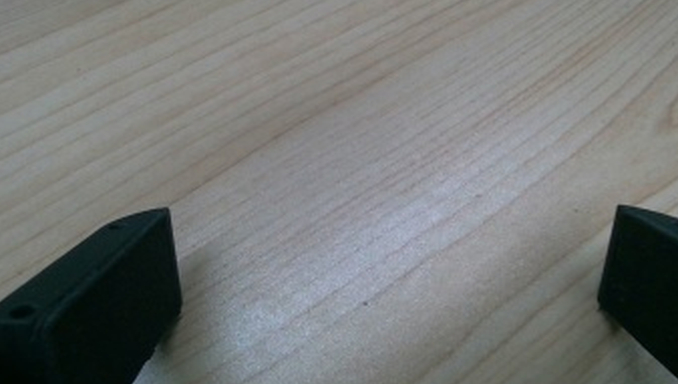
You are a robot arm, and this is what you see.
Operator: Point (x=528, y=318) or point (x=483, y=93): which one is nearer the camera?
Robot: point (x=528, y=318)
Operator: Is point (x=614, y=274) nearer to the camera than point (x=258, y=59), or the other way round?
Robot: point (x=614, y=274)
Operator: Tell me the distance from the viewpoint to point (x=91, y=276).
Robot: approx. 65 millimetres
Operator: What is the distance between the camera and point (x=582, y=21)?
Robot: approx. 156 millimetres
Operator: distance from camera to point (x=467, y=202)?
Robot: approx. 124 millimetres
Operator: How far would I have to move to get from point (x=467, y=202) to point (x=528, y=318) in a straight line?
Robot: approx. 35 millimetres
